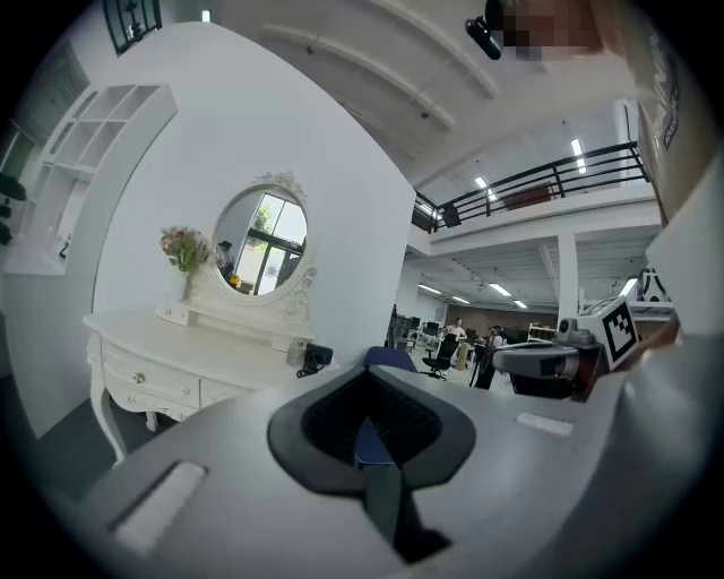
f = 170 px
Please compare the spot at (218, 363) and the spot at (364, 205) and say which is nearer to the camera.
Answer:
spot at (218, 363)
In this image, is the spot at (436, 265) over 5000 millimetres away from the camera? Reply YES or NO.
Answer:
NO
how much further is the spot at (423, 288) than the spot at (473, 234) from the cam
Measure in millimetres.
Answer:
1685
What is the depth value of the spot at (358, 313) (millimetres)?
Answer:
1025
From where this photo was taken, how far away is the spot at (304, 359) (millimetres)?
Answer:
591
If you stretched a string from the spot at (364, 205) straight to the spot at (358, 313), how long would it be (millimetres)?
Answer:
689
